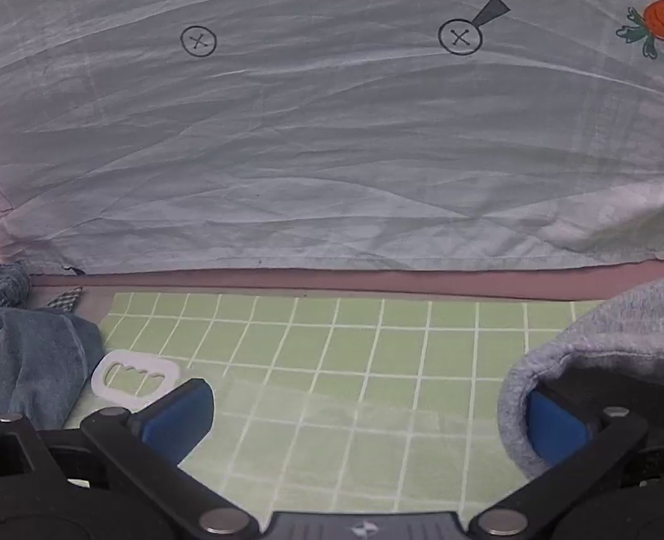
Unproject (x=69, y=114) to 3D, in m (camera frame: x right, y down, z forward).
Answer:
(-0.257, -0.149, 0.389)

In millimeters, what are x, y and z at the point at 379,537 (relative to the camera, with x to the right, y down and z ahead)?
(6, 37, 57)

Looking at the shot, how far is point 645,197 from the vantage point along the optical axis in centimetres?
28.5

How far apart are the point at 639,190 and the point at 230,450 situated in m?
0.35

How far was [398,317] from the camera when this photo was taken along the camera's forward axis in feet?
1.24

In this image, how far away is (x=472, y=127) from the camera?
31.7 centimetres

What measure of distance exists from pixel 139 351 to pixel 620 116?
44.2 cm

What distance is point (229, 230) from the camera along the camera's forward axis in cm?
43.5

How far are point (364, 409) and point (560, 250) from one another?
0.20m

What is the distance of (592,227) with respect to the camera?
31.6 centimetres

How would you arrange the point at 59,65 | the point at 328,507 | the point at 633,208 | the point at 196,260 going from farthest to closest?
the point at 196,260, the point at 59,65, the point at 633,208, the point at 328,507

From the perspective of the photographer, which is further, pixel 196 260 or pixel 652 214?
pixel 196 260

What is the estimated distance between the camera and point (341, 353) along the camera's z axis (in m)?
0.36

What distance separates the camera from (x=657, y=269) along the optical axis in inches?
12.34

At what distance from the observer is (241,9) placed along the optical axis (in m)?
0.29

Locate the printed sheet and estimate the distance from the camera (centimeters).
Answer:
(364, 97), 32.7 centimeters

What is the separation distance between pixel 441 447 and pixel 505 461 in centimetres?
4.2
